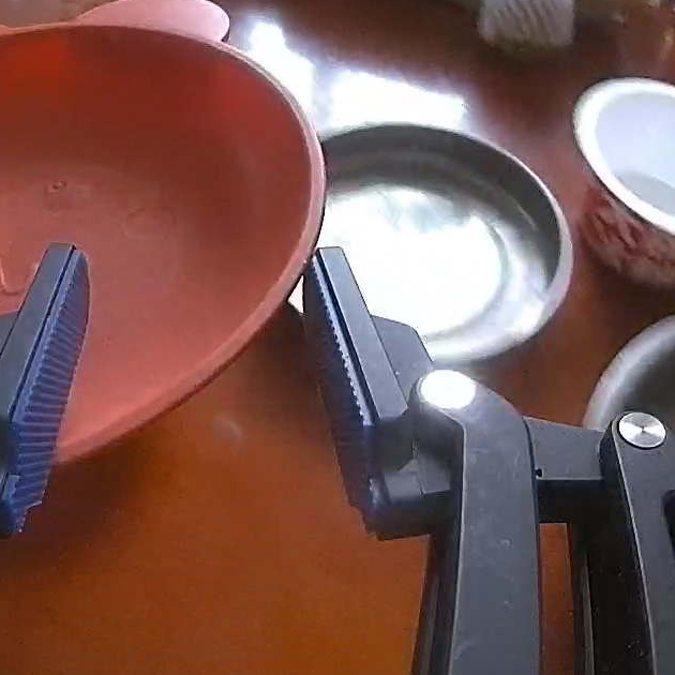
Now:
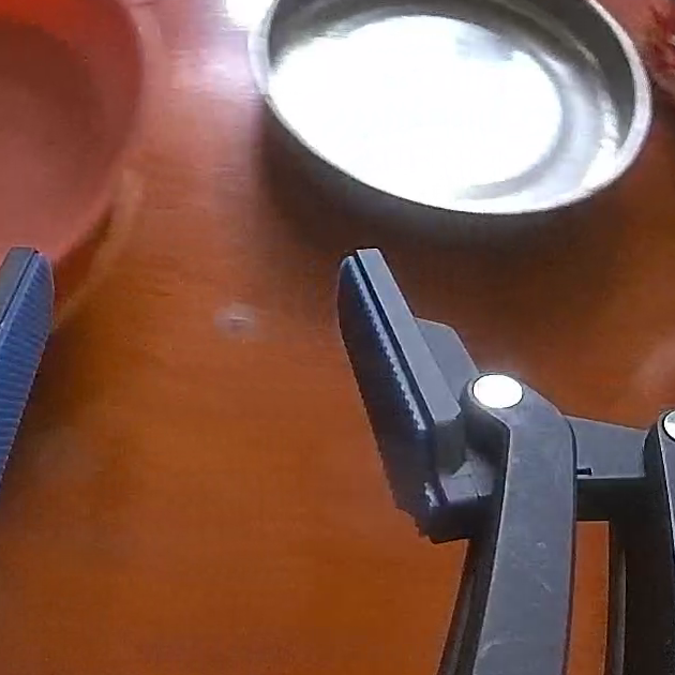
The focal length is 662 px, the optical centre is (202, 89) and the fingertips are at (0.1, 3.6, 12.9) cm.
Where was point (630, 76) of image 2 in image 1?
[559, 245]
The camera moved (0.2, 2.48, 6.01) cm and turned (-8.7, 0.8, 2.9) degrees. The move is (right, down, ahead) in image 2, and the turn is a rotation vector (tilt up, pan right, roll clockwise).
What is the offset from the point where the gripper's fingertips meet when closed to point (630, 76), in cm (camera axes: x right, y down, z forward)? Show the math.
Match in image 1: (559, 245)
Lens distortion: too large to triangulate
Depth ~ 19.5 cm
Right of the camera ~ 14.9 cm
Down from the camera ~ -0.5 cm
Offset = (right, down, depth) - fingertips = (14.9, -0.5, 19.5) - (0.1, 3.6, 12.9) = (14.8, -4.1, 6.6) cm
Between the fingers? no
